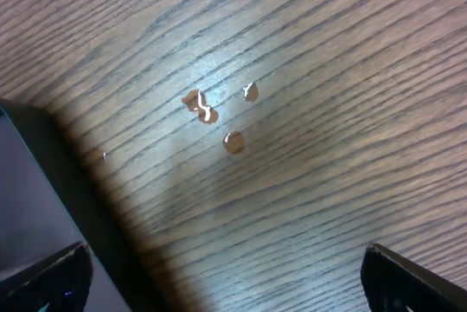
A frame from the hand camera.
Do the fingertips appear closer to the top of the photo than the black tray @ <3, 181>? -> No.
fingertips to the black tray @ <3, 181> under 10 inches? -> Yes.
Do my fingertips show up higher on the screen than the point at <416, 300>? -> Yes.
